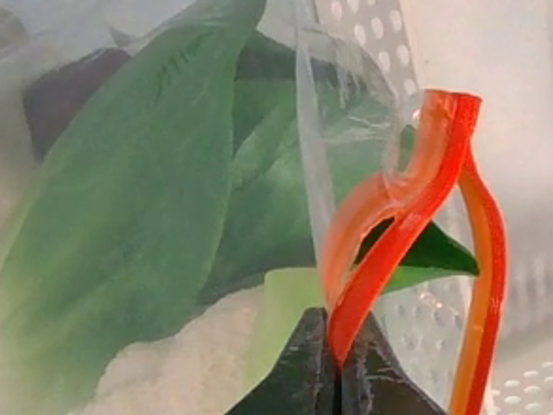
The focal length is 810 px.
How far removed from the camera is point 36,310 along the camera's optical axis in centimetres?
28.6

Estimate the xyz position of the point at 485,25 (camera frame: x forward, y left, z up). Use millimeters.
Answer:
(451, -119, 103)

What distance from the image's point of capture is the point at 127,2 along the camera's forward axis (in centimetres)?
36.5

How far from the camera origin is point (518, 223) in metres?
0.459

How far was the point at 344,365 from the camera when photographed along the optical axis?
0.370 feet

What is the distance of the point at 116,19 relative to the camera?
36.3 centimetres

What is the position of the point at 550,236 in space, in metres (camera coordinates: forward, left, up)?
(0.470, -0.163, -0.017)

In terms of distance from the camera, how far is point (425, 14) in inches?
17.04

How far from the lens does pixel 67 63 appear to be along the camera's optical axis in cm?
35.0

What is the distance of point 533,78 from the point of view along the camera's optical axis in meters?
0.466

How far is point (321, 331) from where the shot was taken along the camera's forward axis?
12.5 centimetres
